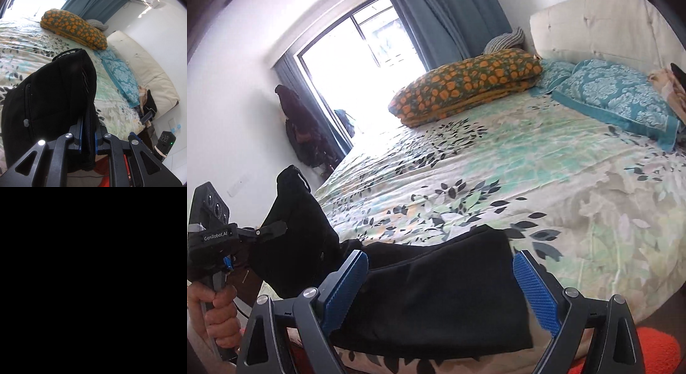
Estimate the distance between the camera and pixel 99,129. Answer in mm.
88 millimeters.
At what distance from the camera does the black pants at pixel 54,101 appear (mm)?
125 millimeters.
camera distance: pixel 124,41 less than pixel 129,93?
No.
Let me know the depth of pixel 121,84. Answer in mm.
860 millimeters.
What's the distance to pixel 151,62 from the camera position (mm)?
939 millimeters.
how far away is the black pants at pixel 54,101 from pixel 38,79
Answer in mm.
49 millimeters.
How far from the camera would you say pixel 135,29 is (mm)?
1293 millimeters.
Tell me the distance between the camera and pixel 38,79. Answer in mm.
129 millimeters.
